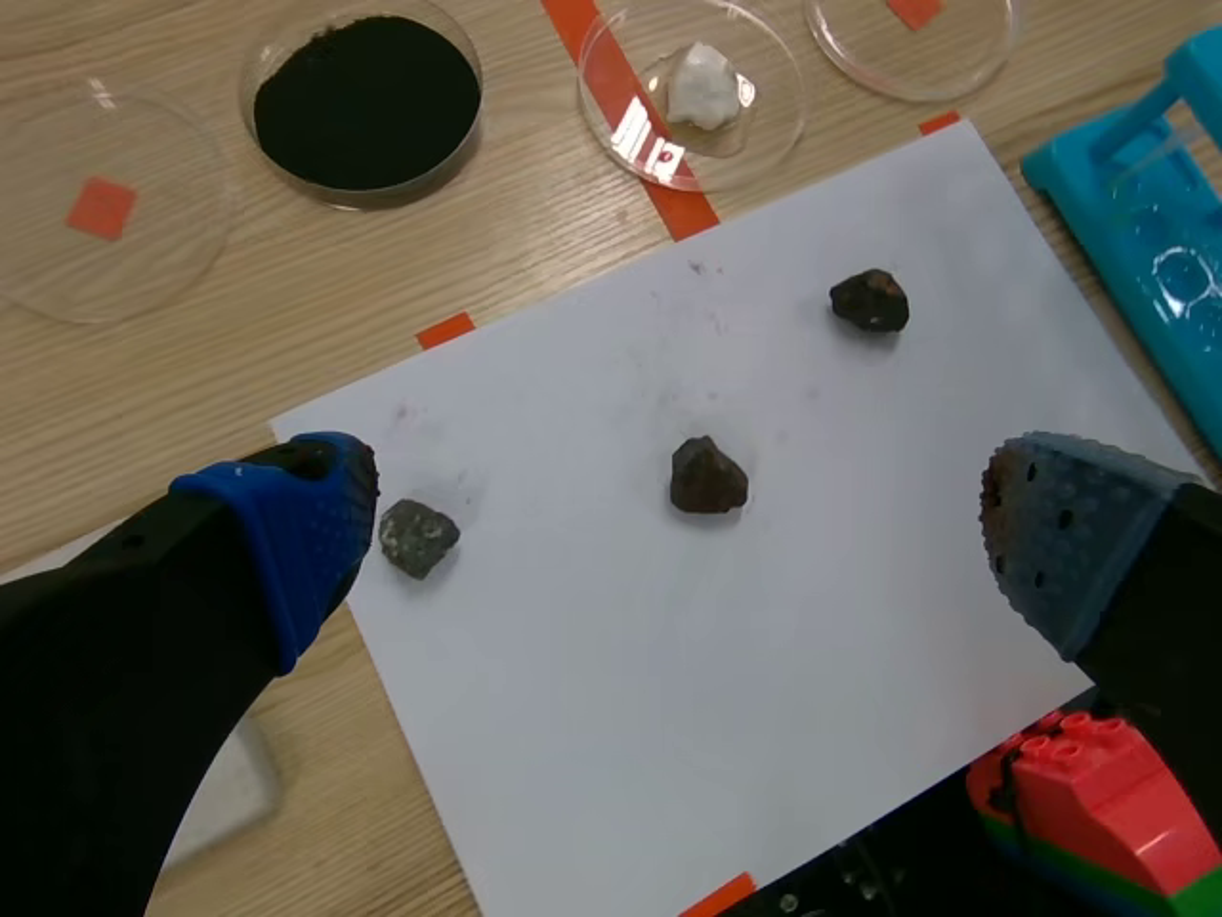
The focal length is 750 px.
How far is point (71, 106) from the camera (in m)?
0.272
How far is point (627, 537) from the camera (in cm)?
25.5
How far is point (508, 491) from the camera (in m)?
0.255
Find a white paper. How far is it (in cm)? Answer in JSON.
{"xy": [655, 705], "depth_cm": 24.4}
